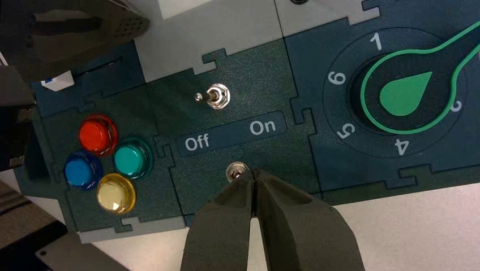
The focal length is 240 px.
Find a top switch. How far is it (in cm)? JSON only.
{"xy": [218, 96], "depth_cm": 15.8}
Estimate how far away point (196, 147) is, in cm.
16.7
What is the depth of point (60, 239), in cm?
47.7
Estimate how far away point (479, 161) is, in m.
0.133
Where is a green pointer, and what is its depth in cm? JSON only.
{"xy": [405, 93], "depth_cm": 11.8}
